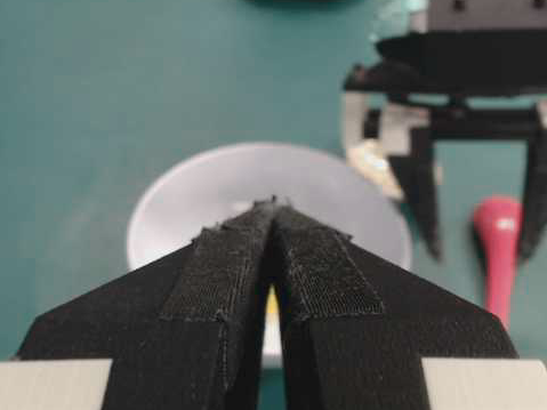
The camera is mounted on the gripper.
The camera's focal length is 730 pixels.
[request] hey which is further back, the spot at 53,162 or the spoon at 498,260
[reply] spot at 53,162
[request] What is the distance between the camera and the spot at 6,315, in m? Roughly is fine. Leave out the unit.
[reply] 0.29
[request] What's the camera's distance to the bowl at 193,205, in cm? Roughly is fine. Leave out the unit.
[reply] 31
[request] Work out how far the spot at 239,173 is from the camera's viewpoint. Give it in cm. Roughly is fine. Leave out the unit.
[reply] 32
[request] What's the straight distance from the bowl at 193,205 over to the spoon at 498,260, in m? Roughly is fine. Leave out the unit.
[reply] 0.13
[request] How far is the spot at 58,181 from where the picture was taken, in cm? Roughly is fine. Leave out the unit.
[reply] 36
